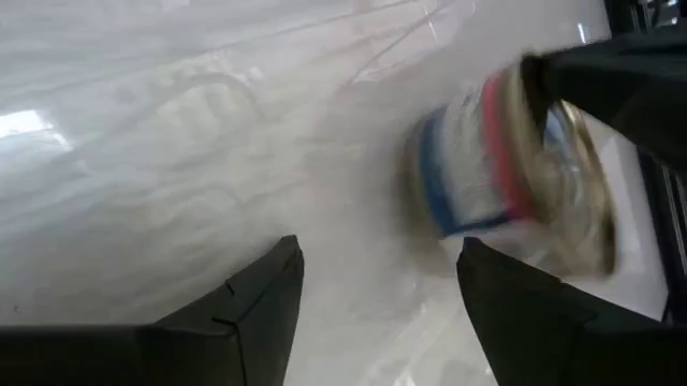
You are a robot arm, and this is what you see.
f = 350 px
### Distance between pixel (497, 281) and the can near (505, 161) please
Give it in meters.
0.054 m

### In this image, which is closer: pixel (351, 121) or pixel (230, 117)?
pixel (230, 117)

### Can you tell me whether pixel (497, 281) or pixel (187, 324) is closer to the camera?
pixel (187, 324)

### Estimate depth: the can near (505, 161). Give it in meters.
0.120 m

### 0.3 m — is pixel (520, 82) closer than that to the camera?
yes

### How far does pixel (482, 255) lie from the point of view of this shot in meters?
0.091 m

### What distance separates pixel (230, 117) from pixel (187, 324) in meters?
0.071 m

